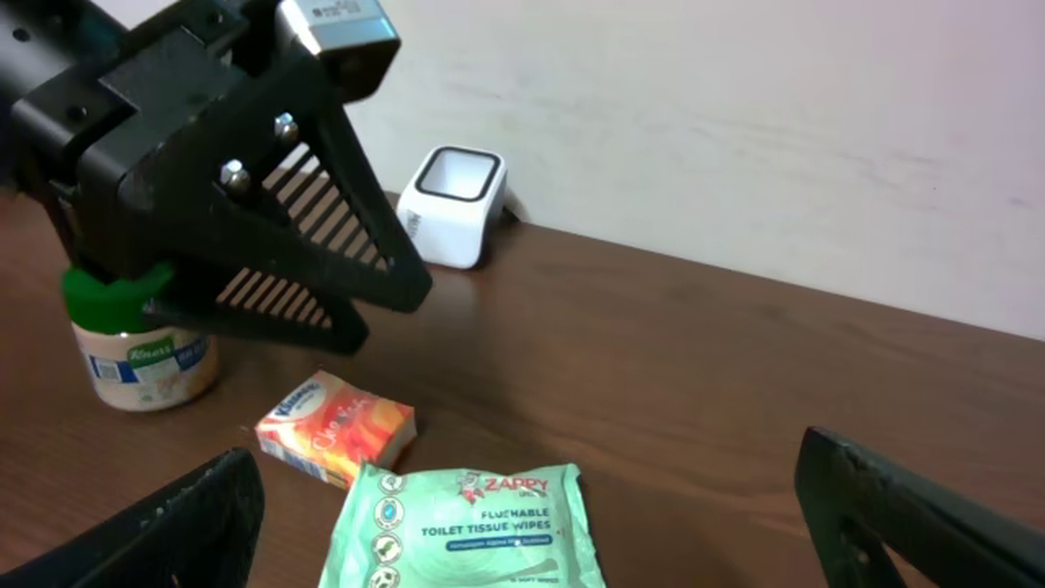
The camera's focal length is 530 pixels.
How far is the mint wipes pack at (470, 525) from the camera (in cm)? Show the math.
Physical span ~ 11.8 cm
Edge pixels: (335, 525), (586, 525)
Apparent span = 586 - 335 = 251 px
Depth = focal length * physical span / apparent span = 530 * 11.8 / 251 = 24.9 cm
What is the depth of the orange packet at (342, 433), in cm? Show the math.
Physical span ~ 7.3 cm
Edge pixels: (276, 406), (397, 456)
Apparent span = sqrt((397 - 276)**2 + (456 - 406)**2) = 131 px
Depth = focal length * physical span / apparent span = 530 * 7.3 / 131 = 29.5 cm
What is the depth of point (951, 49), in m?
0.45
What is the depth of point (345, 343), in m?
0.22
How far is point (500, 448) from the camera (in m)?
0.33
